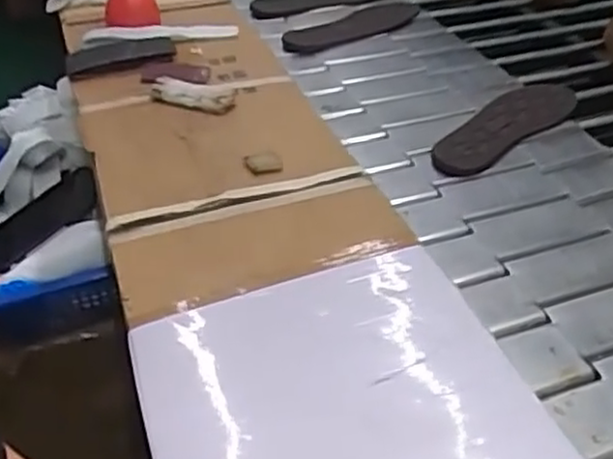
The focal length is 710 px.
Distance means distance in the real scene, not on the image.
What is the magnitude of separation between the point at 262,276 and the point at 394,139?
1.065ft

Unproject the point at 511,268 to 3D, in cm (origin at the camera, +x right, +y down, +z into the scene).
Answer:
(19.1, 3.6, 65.7)

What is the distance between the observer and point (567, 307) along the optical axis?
60.9cm

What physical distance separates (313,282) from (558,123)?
0.446m

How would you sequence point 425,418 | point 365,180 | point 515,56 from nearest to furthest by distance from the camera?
point 425,418 → point 365,180 → point 515,56

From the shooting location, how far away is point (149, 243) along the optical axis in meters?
0.633

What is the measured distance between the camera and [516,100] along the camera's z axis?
889mm

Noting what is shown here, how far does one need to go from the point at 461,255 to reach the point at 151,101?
39.1 cm

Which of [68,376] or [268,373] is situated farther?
[68,376]

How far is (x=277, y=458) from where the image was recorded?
1.535 feet

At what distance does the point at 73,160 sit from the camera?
93.6 cm

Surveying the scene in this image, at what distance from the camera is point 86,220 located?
0.852 m

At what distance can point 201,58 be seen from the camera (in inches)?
35.79

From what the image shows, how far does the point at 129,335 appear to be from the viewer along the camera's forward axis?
550mm

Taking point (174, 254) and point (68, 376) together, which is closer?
point (174, 254)

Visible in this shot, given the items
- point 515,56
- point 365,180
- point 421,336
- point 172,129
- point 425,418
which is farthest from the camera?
point 515,56

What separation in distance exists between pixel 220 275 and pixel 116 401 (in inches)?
14.19

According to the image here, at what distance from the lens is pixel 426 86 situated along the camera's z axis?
0.940 metres

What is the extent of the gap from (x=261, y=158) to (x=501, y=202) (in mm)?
249

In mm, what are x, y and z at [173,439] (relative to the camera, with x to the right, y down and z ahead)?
(-86, 136, 481)

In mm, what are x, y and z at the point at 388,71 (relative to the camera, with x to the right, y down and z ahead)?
(115, -222, 986)

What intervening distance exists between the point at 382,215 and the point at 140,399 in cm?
26.2

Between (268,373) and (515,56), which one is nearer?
(268,373)
